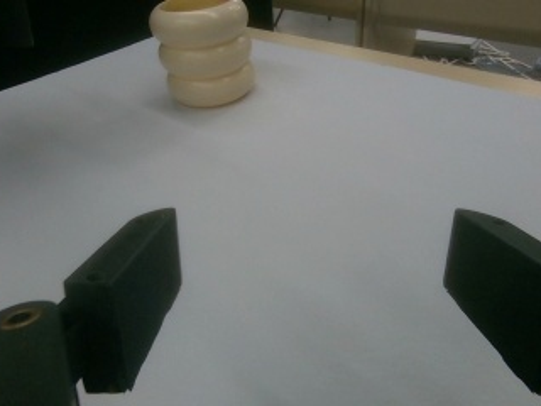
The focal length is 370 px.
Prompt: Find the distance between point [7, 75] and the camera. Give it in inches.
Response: roughly 25.2 in

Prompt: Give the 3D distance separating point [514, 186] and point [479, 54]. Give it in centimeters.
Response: roughly 221.6 cm

